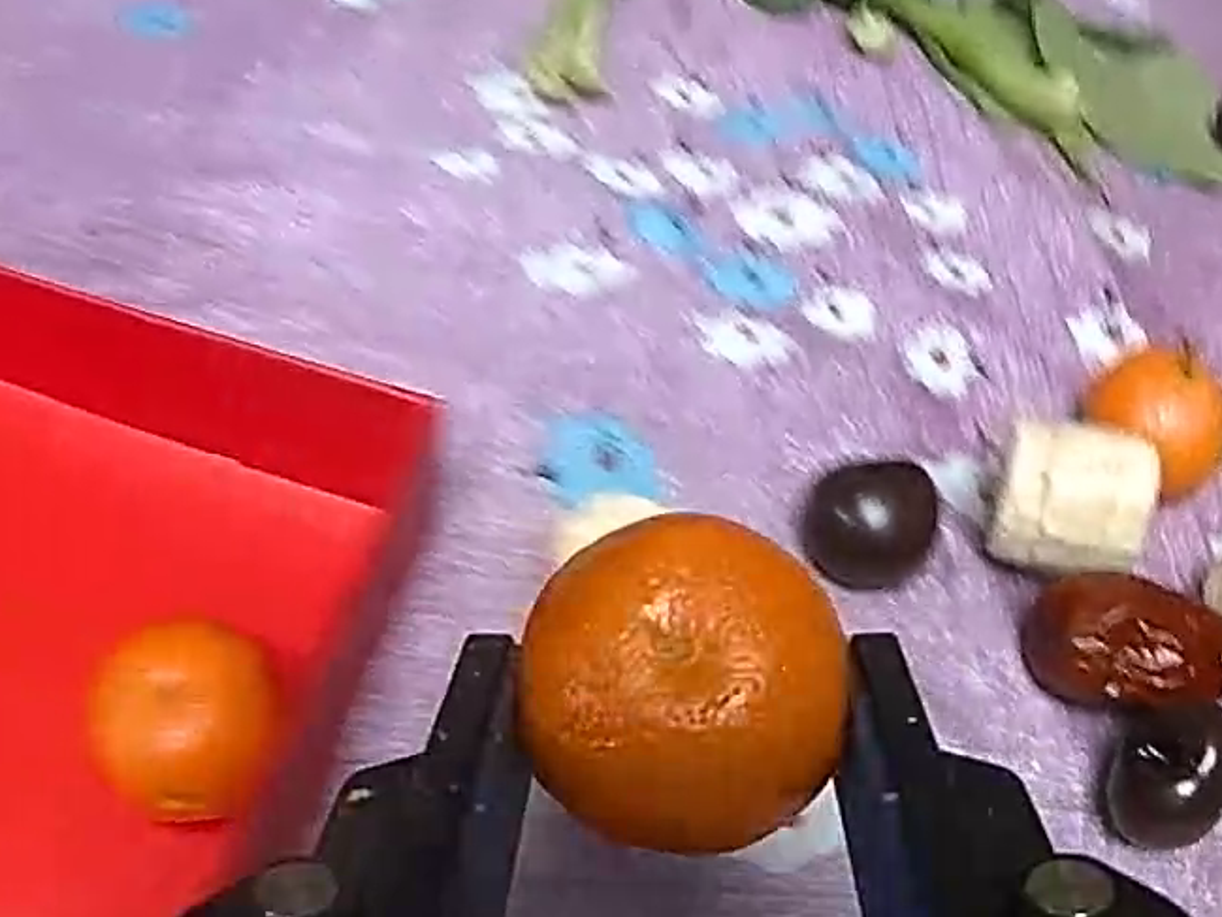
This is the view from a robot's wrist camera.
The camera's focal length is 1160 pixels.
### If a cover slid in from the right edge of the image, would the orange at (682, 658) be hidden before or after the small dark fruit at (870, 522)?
after

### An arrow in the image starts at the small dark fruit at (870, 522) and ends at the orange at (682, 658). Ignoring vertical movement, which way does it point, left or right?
left

